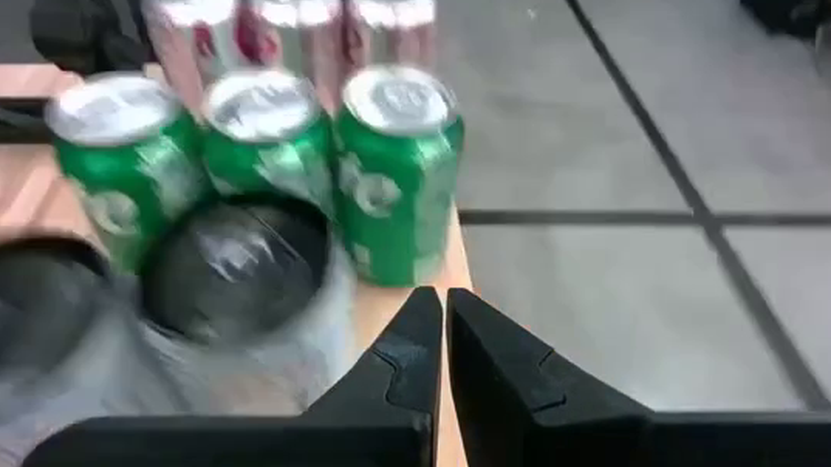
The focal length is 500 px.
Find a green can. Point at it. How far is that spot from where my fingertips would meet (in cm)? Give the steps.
Where the fingertips would meet: pixel (452, 311), depth ≈ 10.9 cm
Green can: pixel (398, 124), depth ≈ 23.1 cm
Ahead = object depth − fingertip depth = 23.1 − 10.9 = 12.2 cm
Right of the fingertips ≈ -1.3 cm
Down from the fingertips ≈ -6.5 cm
Total distance = √(ahead² + right² + down²) = √(12.2² + (-1.3)² + (-6.5)²) = 13.9 cm
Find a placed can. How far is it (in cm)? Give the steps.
Position in the image: (294, 0)
Edges: (257, 38), (341, 36)
Size in pixels = √((341 − 257)² + (38 − 36)²) = 84 px
True size ≈ 5.5 cm
Distance from the camera = focal length × true size ÷ size in pixels = 500 × 5.5 ÷ 84 = 32.7 cm
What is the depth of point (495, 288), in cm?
150.6
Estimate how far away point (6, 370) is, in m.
0.112
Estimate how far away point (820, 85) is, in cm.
234.7
